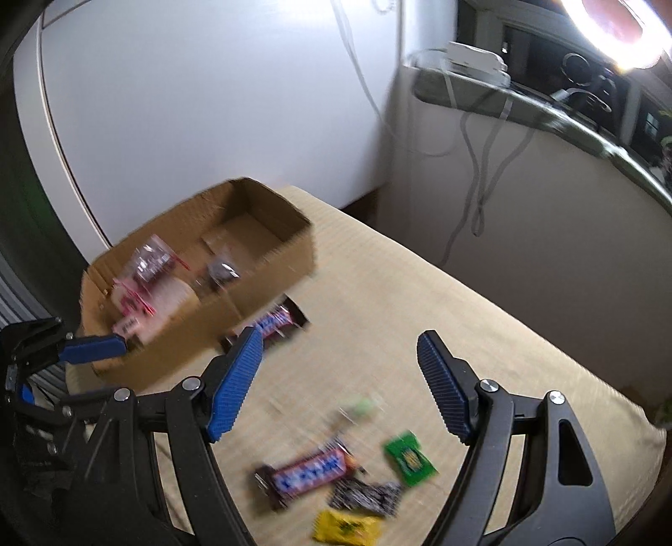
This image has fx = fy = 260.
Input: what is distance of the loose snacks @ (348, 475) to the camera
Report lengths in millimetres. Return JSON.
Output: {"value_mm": 144}
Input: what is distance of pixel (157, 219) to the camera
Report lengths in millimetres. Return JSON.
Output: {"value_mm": 264}
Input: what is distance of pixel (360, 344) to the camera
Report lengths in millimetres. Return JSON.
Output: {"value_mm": 225}
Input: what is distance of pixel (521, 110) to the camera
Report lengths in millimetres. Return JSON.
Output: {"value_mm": 312}
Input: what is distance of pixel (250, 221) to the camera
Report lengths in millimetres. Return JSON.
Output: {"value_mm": 340}
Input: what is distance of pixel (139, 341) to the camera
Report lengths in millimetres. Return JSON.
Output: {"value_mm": 180}
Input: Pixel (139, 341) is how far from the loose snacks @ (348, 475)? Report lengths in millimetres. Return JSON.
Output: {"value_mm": 214}
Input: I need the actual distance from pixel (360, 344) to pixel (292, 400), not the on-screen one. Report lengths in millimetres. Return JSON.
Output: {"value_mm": 79}
